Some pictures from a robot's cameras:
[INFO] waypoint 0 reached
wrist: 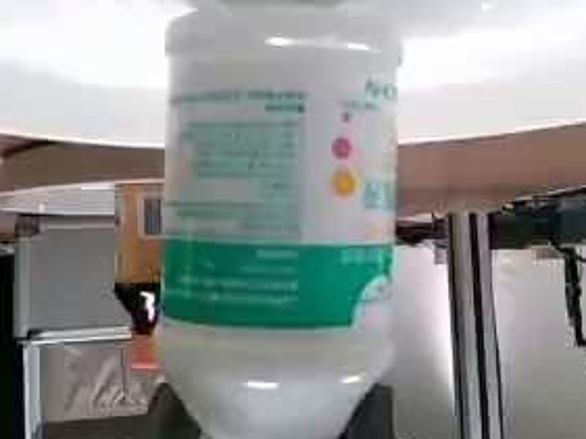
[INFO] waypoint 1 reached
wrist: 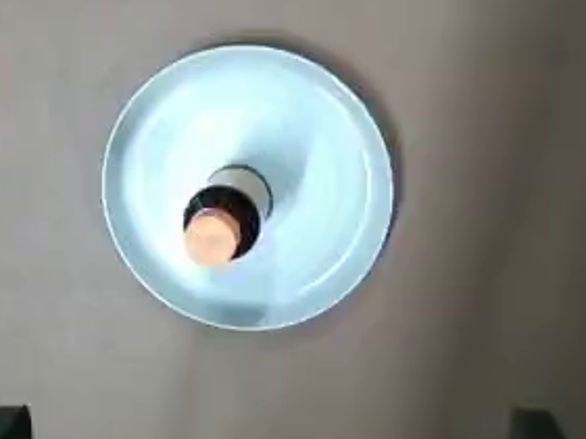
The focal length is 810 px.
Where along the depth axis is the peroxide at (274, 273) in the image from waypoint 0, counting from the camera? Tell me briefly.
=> Somewhere near 131 millimetres.
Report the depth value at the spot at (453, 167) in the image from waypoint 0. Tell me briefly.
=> About 523 millimetres from the camera.
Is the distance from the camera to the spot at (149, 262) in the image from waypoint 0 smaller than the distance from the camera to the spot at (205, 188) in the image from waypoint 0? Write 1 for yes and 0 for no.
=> 0
